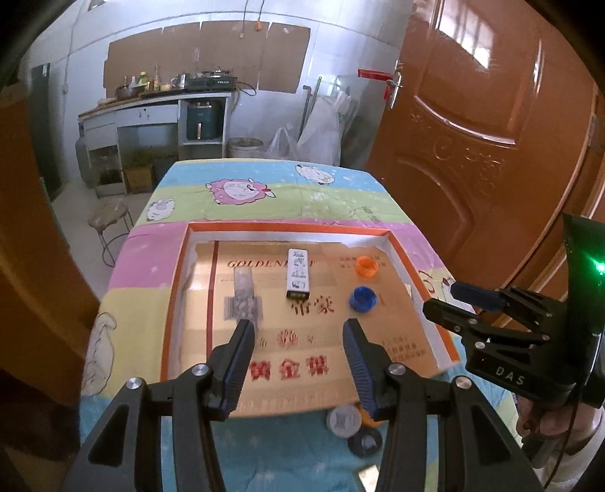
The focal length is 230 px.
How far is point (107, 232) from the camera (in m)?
1.10
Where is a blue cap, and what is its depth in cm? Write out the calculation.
Position in the image: (362, 299)
Endpoints: (352, 292), (372, 307)
Apparent size = sqrt((372 - 352)^2 + (307 - 292)^2) = 25 px
Physical size: about 2.9 cm
Depth = focal length * physical size / apparent size = 230 * 2.9 / 25 = 26.7 cm
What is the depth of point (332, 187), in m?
0.49
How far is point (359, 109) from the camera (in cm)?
139.5
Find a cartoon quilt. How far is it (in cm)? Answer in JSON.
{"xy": [286, 451], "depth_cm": 14.9}
